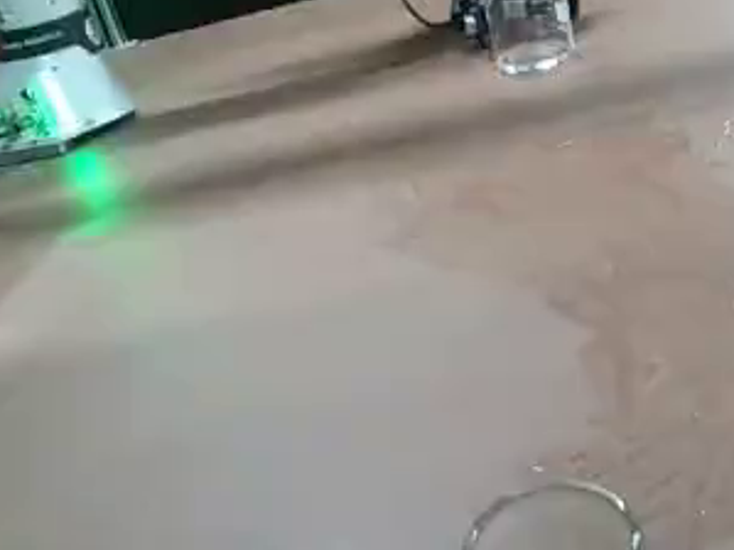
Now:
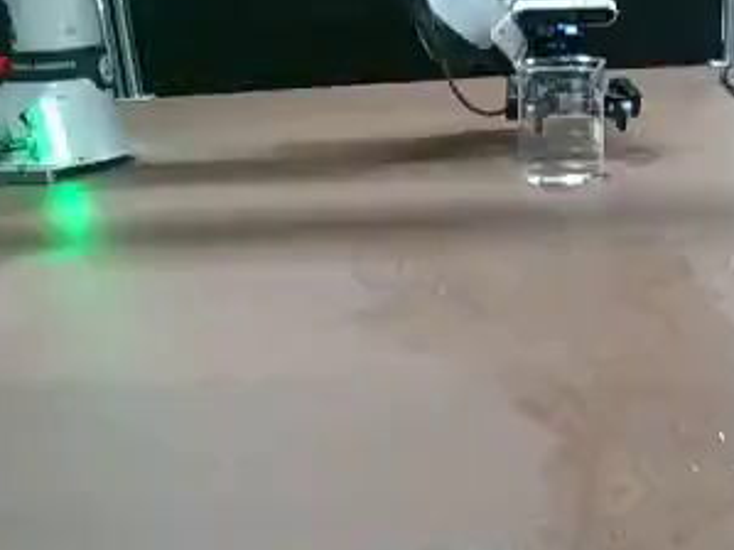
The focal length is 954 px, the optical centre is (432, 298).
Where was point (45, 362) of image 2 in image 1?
[110, 334]
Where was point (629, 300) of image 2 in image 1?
[634, 183]
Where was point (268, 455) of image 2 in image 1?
[333, 388]
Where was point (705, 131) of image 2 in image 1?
out of view
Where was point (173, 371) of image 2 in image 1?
[228, 324]
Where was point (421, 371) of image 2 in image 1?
[453, 286]
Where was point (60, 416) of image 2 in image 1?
[138, 383]
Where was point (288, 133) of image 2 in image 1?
[278, 60]
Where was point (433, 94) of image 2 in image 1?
out of view
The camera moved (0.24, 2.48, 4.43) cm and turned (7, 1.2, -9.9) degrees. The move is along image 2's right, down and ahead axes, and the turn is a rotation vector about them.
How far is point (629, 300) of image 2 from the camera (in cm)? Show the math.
Same point in image 1: (634, 183)
Lens distortion: small
Corrected for the turn = (634, 183) rotated by (-7, -1.2, 9.9) degrees = (619, 334)
Shift in y = 334 - 300 = 34 px
Pixels from centre = 334 - 298 = 36 px
Depth = (focal length · move down - pixels from centre · move ahead) / shift = (954 · 2.48 - 36 · 4.43) / 34 = (2365.92 - 159.48) / 34 = 2206.44 / 34 = 64.9 cm
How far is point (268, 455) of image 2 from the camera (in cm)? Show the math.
Same point in image 1: (333, 388)
Lens distortion: small
Corrected for the turn = (333, 388) rotated by (-7, -1.2, 9.9) degrees = (286, 487)
Shift in y = 487 - 455 = 32 px
Pixels from centre = 487 - 298 = 189 px
Depth = (focal length · move down - pixels from centre · move ahead) / shift = (954 · 2.48 - 189 · 4.43) / 32 = (2365.92 - 837.27) / 32 = 1528.65 / 32 = 47.8 cm
